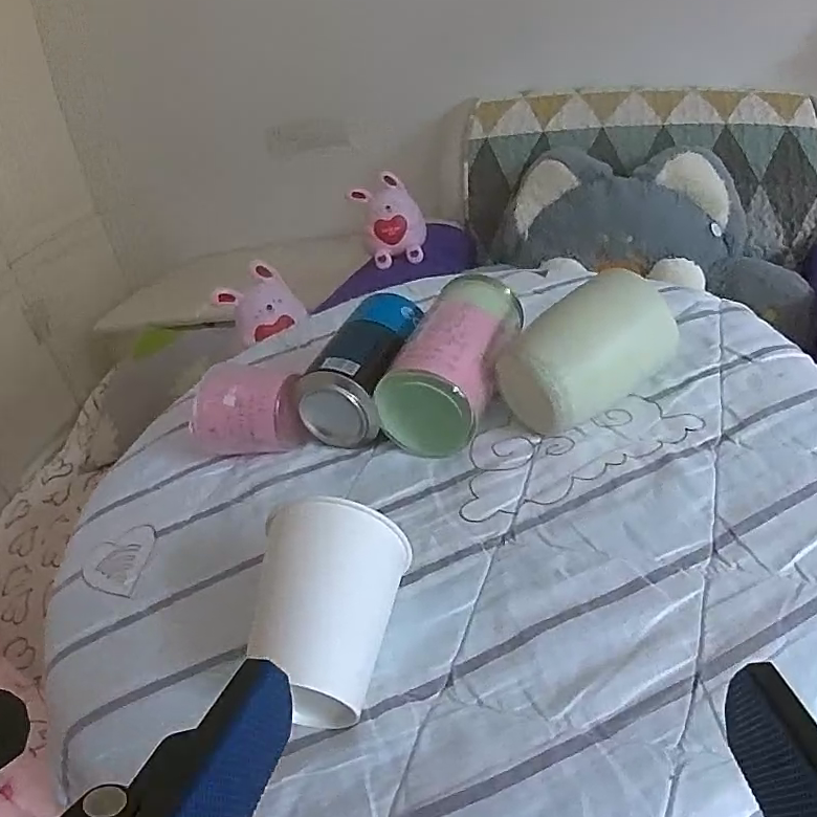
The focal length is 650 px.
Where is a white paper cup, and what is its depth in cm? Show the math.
Location: (333, 570)
Edges: (260, 591), (385, 632)
Size in the image = sqrt((385 - 260)^2 + (632 - 591)^2) = 132 px
Real size ≈ 5.7 cm
Distance from the camera = focal length * real size / size in the image = 650 * 5.7 / 132 = 28.1 cm
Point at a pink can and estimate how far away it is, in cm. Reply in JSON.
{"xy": [245, 404], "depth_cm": 40.0}
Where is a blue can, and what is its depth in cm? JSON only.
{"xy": [333, 395], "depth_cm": 39.5}
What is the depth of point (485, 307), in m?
0.424
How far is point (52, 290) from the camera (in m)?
1.605
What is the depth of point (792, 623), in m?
0.270
